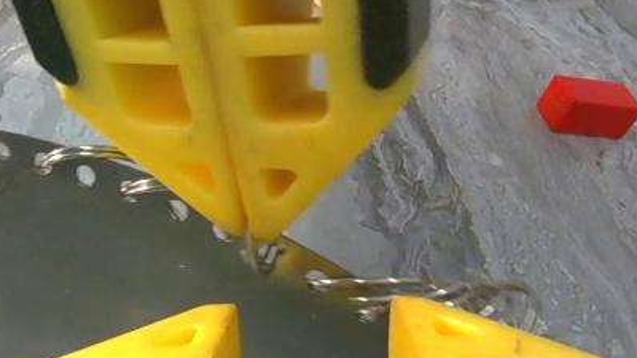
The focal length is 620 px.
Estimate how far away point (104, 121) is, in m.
0.086
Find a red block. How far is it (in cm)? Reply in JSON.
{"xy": [591, 105], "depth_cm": 42.0}
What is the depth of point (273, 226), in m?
0.090
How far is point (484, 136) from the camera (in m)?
0.407
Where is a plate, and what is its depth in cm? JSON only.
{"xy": [39, 287], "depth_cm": 13.8}
